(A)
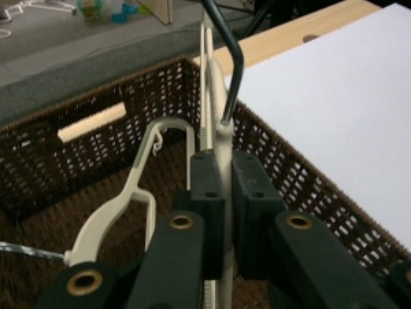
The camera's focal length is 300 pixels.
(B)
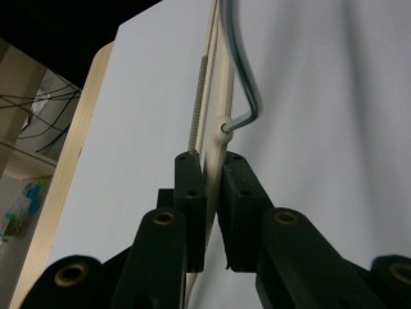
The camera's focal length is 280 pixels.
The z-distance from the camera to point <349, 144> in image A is 0.427 m.
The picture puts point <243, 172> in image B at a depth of 0.092 m.
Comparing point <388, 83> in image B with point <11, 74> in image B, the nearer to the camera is point <388, 83> in image B.
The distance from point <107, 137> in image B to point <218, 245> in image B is 0.232 m.
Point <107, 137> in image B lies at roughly 0.378 m from the camera.
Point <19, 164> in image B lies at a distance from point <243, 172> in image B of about 1.838 m.
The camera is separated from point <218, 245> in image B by 0.229 m.
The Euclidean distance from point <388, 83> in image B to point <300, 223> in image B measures 0.192 m.
